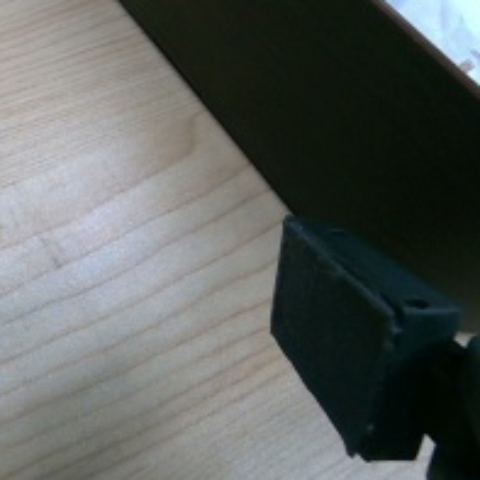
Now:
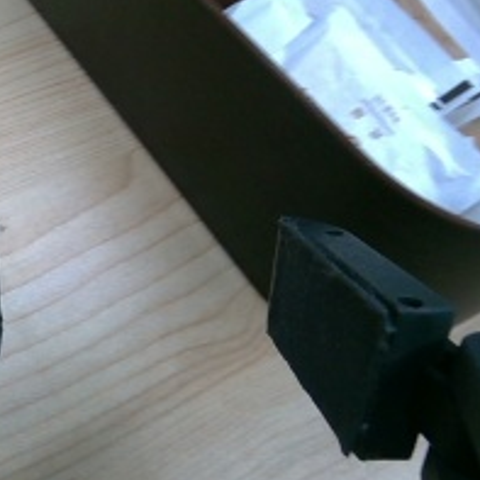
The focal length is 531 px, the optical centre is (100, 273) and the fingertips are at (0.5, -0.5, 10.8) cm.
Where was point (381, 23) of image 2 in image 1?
out of view
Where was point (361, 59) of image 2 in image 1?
[471, 5]
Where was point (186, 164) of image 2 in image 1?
[259, 127]
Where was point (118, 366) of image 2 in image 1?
[187, 346]
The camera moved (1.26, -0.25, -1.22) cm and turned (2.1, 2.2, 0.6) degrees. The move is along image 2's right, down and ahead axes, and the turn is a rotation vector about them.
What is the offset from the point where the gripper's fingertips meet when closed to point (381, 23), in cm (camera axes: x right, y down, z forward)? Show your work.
Match in image 1: out of view, so can't triangulate
Depth ≈ 17.2 cm
Right of the camera = (x - centre x) * depth / focal length = (381 - 100) * 17.2 / 531 = 9.1 cm
Down from the camera = (y - centre y) * depth / focal length = (23 - 273) * 17.2 / 531 = -8.1 cm
Offset = (right, down, depth) - fingertips = (9.1, -8.1, 17.2) - (0.5, -0.5, 10.8) = (8.6, -7.6, 6.4) cm
Would the fingertips close on that exact spot? no
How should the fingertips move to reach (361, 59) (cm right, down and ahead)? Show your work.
Match in image 1: (471, 5)
Lens distortion: small
Without the rotation = (471, 5) rotated by (-2.1, -2.2, -0.6) degrees = (433, 32)
Shift in x = 433 - 361 = 72 px
Pixels from centre = 433 - 100 = 333 px
Depth = (focal length * move right - pixels from centre * move ahead) / shift = (531 * 1.26 - 333 * (-1.22)) / 72 = (669.06 - (-406.26)) / 72 = 1075.32 / 72 = 14.9 cm
Right of the camera = (x - centre x) * depth / focal length = (361 - 100) * 14.9 / 531 = 7.3 cm
Down from the camera = (y - centre y) * depth / focal length = (59 - 273) * 14.9 / 531 = -6.0 cm
Offset = (right, down, depth) - fingertips = (7.3, -6.0, 14.9) - (0.5, -0.5, 10.8) = (6.8, -5.5, 4.1) cm
Would the fingertips close on that exact spot? no
